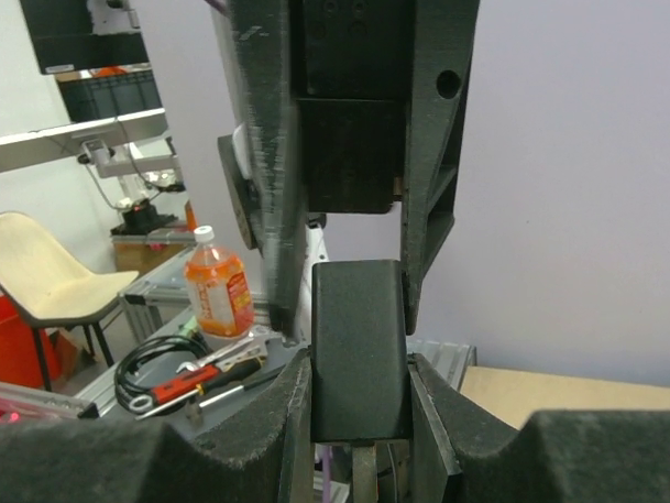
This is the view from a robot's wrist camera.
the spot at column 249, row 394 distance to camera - 29 inches
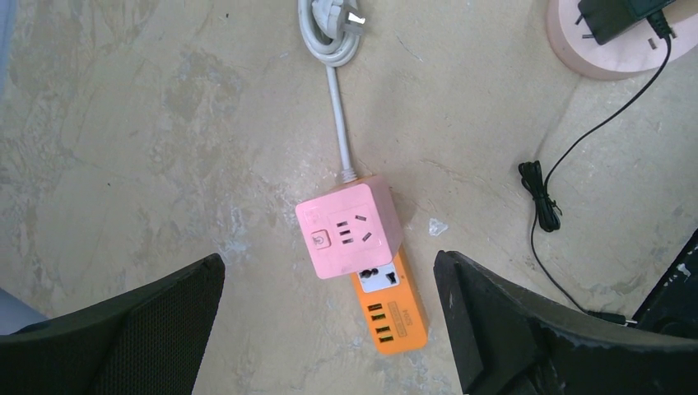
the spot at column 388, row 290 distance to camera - 12 inches
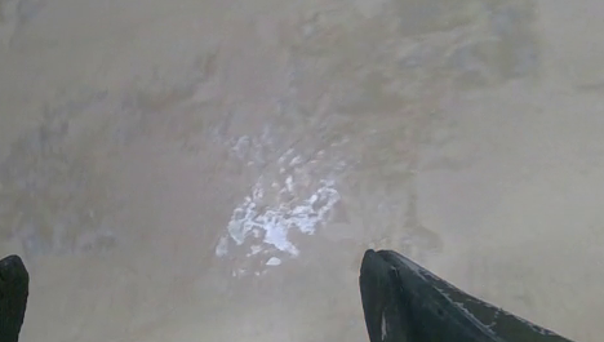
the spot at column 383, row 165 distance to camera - 13 inches
